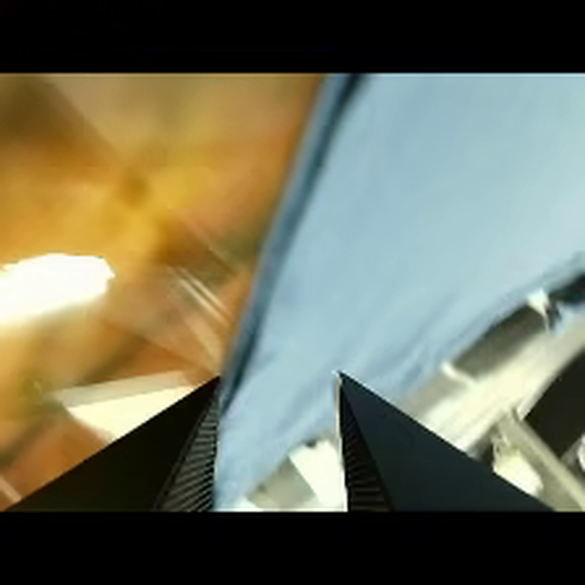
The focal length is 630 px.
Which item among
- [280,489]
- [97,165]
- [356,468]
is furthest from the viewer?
[280,489]

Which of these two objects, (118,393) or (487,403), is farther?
(487,403)

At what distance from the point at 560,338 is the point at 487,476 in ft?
1.69

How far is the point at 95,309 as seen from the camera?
125 mm

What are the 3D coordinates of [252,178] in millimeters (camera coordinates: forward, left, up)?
(132, 4, 26)

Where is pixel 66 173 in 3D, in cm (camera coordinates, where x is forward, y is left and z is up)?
(10.0, 3.3, 2.1)

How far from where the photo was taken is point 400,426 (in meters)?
0.13

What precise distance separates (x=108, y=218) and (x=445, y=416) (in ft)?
1.28

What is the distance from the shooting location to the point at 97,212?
0.11 metres

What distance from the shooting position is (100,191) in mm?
107

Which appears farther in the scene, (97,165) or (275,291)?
(275,291)

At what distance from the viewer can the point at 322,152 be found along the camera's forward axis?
0.475ft

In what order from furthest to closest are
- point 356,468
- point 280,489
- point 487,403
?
point 487,403, point 280,489, point 356,468

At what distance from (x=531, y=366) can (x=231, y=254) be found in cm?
49.7

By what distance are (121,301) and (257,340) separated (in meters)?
0.06

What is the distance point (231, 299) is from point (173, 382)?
2.8 centimetres

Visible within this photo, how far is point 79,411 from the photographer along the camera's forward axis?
0.476ft

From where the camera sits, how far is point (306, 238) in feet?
0.54

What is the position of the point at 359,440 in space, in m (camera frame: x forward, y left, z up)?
(0.139, -0.019, -0.030)

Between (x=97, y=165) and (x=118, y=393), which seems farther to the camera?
(x=118, y=393)

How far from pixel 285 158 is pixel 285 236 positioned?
0.086ft

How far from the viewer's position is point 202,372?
171 millimetres

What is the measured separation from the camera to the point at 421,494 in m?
0.10
